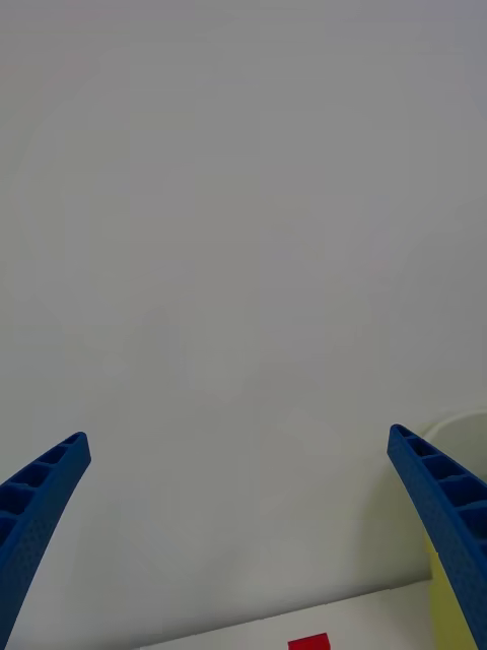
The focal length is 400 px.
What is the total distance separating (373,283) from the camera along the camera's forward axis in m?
0.352

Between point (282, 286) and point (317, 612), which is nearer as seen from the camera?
point (282, 286)

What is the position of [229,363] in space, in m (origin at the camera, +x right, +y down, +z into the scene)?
(-0.011, 0.033, 0.361)

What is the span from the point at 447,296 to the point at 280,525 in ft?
0.977

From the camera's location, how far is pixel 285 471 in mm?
415

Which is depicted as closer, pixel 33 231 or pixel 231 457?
pixel 33 231

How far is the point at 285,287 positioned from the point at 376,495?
266 millimetres

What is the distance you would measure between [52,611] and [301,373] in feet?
1.285

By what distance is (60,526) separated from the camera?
0.406m

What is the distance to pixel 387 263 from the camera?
0.349 metres

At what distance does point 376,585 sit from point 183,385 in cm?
36.7

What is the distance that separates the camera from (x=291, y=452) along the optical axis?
16.03 inches

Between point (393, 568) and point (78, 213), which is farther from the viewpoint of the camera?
point (393, 568)

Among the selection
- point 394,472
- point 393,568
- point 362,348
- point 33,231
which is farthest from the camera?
point 393,568

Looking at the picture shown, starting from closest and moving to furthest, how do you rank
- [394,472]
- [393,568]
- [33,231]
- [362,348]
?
[33,231], [362,348], [394,472], [393,568]

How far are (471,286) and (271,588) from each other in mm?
402

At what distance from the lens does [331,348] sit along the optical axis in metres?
0.369

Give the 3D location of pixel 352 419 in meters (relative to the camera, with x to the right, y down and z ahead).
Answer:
(0.112, 0.094, 0.402)

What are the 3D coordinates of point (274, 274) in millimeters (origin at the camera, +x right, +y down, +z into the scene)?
(27, -44, 339)

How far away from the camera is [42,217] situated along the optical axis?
1.035 feet

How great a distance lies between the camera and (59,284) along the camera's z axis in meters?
0.322

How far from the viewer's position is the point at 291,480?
0.420 m

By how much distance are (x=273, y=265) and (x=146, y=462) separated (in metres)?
0.227
